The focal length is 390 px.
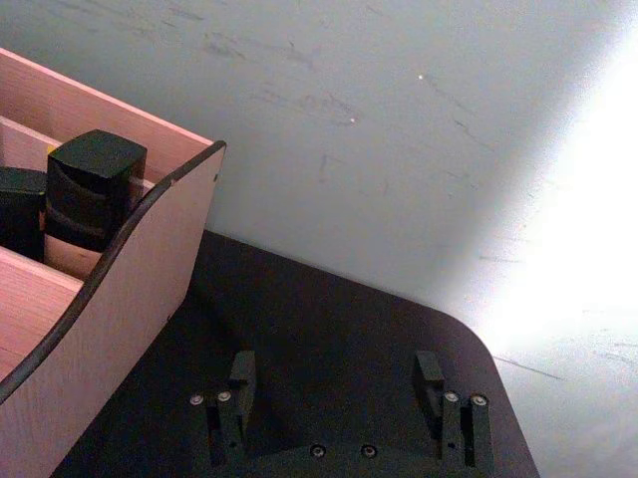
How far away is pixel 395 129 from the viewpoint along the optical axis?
0.333 m

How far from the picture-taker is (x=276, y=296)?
1.145ft

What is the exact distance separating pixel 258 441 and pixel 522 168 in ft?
1.005

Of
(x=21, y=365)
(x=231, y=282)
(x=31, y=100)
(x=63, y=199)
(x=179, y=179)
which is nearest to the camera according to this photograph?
(x=21, y=365)

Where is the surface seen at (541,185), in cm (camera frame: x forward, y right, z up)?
(35.2, 20.4, 4.8)

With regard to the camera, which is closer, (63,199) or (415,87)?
(63,199)

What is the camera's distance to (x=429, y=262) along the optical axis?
1.331 ft

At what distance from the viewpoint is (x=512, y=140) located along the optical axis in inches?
13.07

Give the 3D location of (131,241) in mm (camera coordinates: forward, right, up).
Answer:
(164, -78, -1)

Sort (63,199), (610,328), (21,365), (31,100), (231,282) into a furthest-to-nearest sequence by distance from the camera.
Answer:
(610,328) > (231,282) > (31,100) > (63,199) > (21,365)

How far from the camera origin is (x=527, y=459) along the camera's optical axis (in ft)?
1.015

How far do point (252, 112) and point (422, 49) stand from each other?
14.4 cm

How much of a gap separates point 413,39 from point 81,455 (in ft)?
1.118

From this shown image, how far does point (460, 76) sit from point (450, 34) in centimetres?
3.2

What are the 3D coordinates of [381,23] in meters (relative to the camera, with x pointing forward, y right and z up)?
(0.290, 0.048, 0.161)

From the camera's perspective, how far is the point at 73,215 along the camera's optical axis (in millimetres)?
165

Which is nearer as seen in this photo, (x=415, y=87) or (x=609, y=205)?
(x=415, y=87)

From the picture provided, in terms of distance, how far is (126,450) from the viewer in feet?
0.689

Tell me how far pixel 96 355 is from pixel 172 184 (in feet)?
0.283

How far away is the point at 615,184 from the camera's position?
0.348m

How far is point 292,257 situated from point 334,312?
0.268ft

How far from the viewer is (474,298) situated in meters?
0.428

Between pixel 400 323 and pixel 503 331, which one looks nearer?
pixel 400 323
